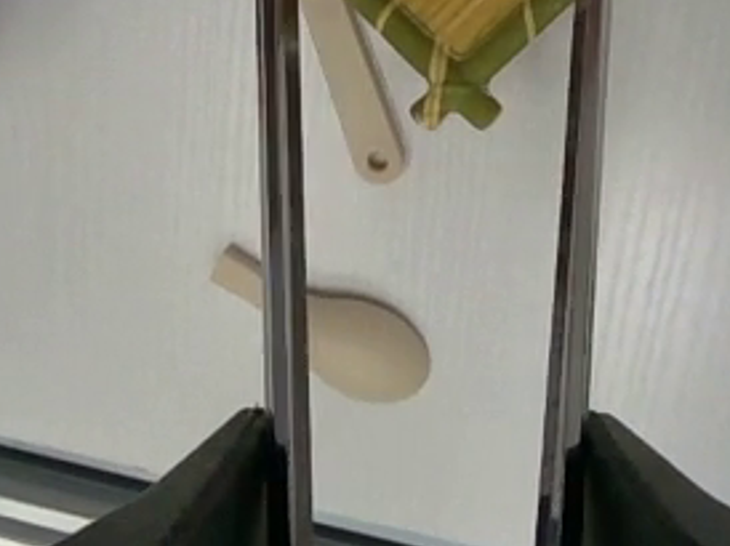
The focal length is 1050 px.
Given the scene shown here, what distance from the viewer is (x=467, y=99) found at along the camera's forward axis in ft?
0.881

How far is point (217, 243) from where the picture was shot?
33.7cm

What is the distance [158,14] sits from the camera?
315mm

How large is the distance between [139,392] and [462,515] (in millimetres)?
119

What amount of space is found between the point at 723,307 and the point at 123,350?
0.648 ft

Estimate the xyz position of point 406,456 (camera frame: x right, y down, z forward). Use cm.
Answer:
(1.4, 6.1, 34.8)

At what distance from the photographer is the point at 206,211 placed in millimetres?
334

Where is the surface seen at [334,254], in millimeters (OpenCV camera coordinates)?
(-9, -6, 327)

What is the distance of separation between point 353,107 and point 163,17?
63 mm

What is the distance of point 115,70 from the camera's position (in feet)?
1.066

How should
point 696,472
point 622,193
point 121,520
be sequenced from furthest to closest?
point 696,472 → point 622,193 → point 121,520

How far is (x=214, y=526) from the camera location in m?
0.110

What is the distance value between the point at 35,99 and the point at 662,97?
192 mm

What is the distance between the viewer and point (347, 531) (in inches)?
14.39

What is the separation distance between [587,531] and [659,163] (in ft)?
0.566

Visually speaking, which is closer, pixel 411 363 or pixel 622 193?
pixel 622 193

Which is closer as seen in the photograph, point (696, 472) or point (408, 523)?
point (696, 472)

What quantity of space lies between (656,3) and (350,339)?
137 millimetres

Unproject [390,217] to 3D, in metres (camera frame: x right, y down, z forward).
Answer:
(0.008, -0.017, 0.318)

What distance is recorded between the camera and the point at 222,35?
1.022 ft

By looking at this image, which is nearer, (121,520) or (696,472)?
(121,520)

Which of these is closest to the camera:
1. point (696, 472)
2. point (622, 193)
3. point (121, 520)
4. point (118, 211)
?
point (121, 520)

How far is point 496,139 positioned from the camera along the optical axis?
301mm
